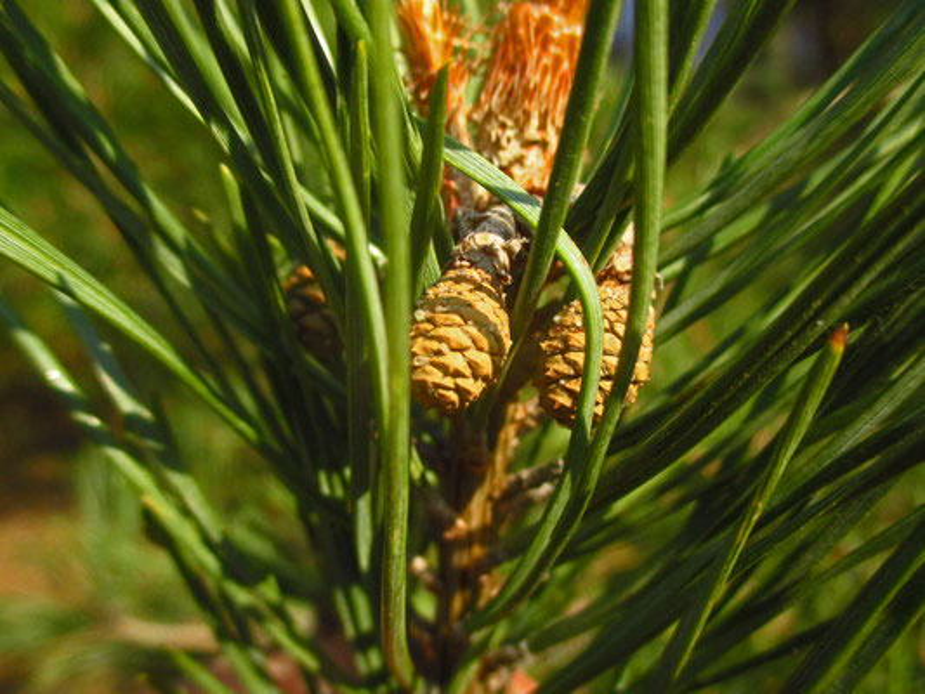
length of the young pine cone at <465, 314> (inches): 0.6
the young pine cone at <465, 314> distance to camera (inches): 3.2
